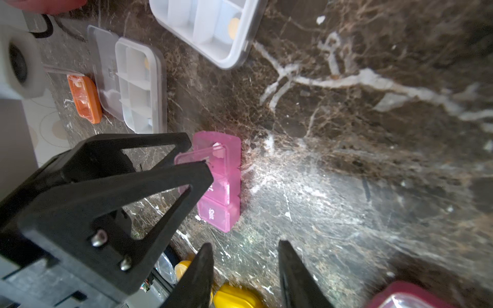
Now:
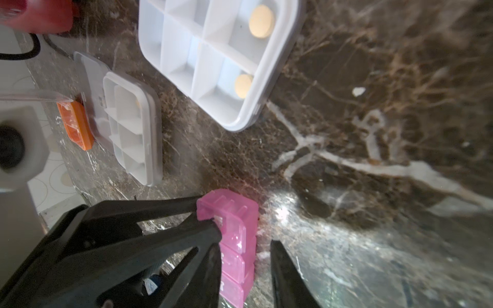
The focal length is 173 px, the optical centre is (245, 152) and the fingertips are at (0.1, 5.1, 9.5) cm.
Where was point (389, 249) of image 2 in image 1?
[350, 151]
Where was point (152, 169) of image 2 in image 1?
[158, 124]
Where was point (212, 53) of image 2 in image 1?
[209, 2]
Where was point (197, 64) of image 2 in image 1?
[197, 13]
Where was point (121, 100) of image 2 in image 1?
[131, 61]
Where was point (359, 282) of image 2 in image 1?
[331, 190]
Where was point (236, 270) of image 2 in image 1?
[222, 193]
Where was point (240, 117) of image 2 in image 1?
[232, 53]
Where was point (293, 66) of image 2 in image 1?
[273, 7]
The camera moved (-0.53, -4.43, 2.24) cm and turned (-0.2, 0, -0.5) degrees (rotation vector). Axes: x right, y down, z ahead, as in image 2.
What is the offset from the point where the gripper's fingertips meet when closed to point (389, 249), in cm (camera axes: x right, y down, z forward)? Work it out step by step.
Same point in image 1: (350, 151)
Lens distortion: small
With the camera's turn undone = (350, 151) rotated by (0.2, 0, 0.5) degrees = (350, 151)
Disparity in y = 151 - 249 = -98 px
Pixels from centre = 151 - 152 = -1 px
Depth = (focal length * move down - pixels from centre * move ahead) / disparity = (173 * (-4.43) - (-1) * 2.24) / (-98) = (-766.39 - (-2.24)) / (-98) = -764.15 / (-98) = 7.8 cm
Right of the camera ~ 6.5 cm
Down from the camera ~ 4.1 cm
Offset = (right, down, depth) - fingertips = (6.5, 4.1, 7.8) - (0.1, 5.1, 9.5) = (6.4, -1.0, -1.7) cm
Between the fingers? no
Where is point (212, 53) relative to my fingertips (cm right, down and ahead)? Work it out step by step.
Same point in image 1: (209, 2)
Lens distortion: small, but non-square pixels can throw off triangulation
Depth by eye ~ 8.8 cm
Right of the camera ~ -1.7 cm
Down from the camera ~ -4.7 cm
Offset = (right, down, depth) - fingertips = (-1.7, -4.7, 8.8) - (0.1, 5.1, 9.5) = (-1.8, -9.8, -0.7) cm
Between the fingers? no
